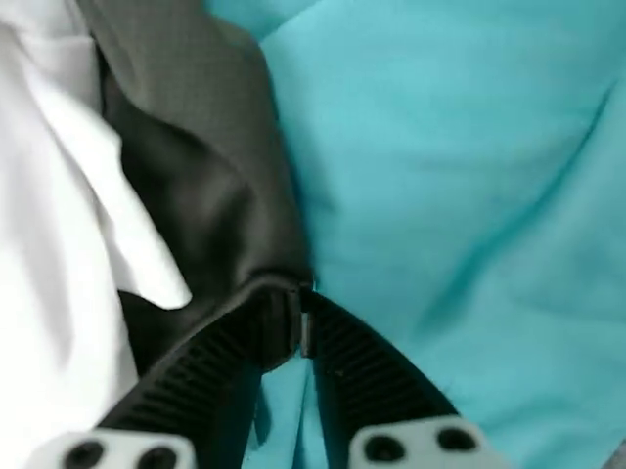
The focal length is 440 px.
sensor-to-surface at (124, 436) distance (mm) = 75
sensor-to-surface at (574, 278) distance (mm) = 134
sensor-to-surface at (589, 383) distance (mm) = 144
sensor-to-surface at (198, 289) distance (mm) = 135
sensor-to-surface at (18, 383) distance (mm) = 141
